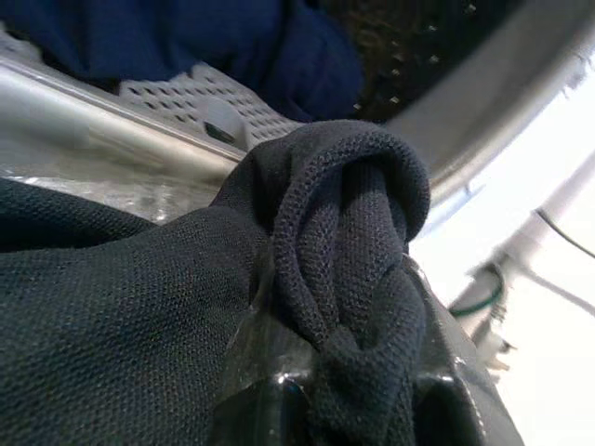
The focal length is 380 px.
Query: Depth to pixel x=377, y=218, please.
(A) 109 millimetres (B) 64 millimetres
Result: (B)
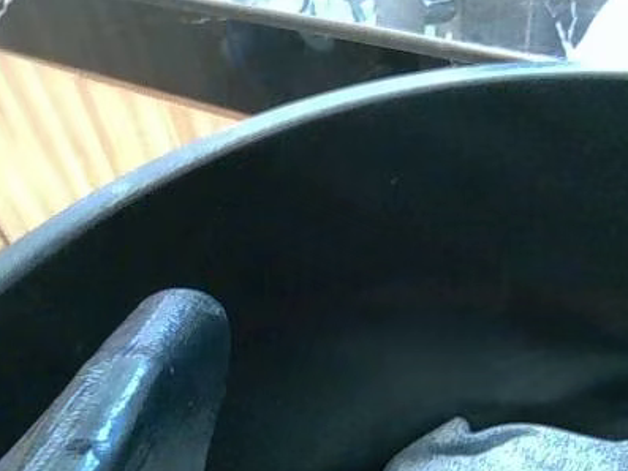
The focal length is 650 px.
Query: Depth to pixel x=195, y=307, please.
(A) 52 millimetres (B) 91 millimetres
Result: (B)
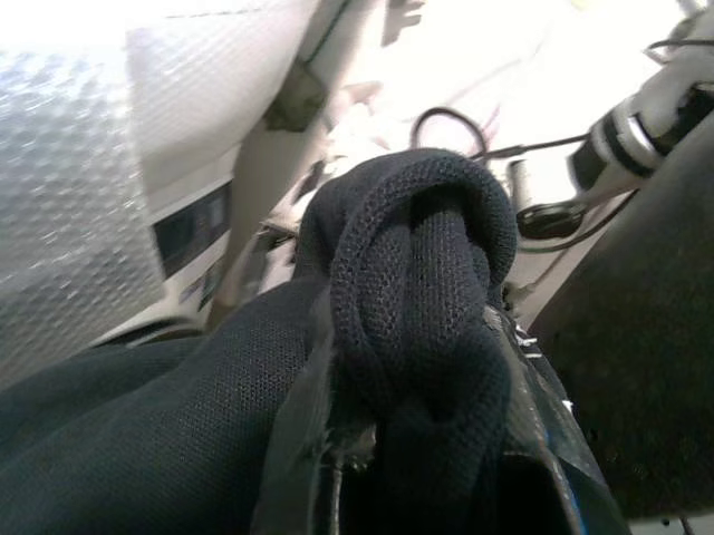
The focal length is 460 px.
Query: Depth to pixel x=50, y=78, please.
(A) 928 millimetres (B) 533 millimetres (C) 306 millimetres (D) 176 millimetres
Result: (D)
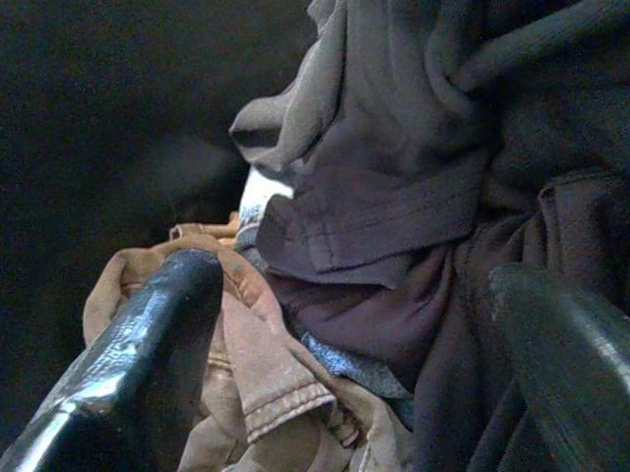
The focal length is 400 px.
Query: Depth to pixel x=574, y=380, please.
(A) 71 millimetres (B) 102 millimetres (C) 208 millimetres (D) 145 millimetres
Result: (A)
